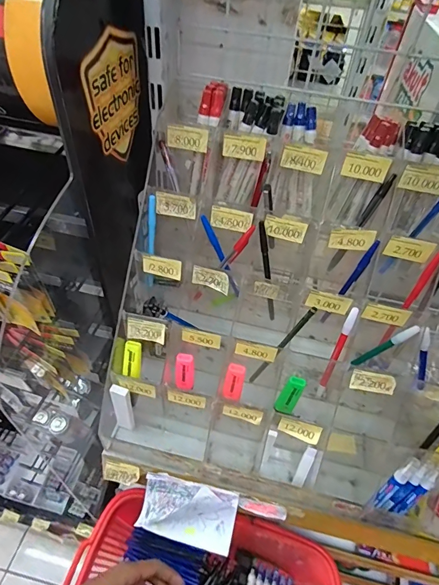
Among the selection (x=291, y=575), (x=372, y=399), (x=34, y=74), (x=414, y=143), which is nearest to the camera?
(x=34, y=74)

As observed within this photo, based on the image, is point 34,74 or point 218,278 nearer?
point 34,74

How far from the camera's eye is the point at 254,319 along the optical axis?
53.4cm

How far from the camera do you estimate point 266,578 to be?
27.91 inches

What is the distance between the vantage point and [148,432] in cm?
57.1

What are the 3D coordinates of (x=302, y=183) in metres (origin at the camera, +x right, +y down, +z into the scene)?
(0.114, -0.149, 0.500)

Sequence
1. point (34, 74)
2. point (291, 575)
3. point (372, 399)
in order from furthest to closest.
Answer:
point (291, 575)
point (372, 399)
point (34, 74)

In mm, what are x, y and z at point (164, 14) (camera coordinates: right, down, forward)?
(-62, -309, 407)

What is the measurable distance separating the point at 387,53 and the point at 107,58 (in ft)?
2.478

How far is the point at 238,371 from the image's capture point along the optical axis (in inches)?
19.15

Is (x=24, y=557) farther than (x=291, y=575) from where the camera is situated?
Yes

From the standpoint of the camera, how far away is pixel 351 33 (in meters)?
0.852

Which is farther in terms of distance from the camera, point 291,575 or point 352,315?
point 291,575

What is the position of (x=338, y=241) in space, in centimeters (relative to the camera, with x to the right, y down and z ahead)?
(14.5, -6.2, 44.7)

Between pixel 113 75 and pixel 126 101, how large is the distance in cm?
3.9

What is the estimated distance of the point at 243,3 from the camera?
44.0 centimetres

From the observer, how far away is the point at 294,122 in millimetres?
465

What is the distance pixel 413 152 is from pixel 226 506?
0.519m

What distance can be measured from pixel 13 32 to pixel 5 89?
49 millimetres

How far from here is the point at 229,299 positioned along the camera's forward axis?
0.527 m

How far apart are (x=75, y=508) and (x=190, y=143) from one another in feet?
3.952

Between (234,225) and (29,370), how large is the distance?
338 mm

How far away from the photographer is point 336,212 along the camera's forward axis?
1.644ft
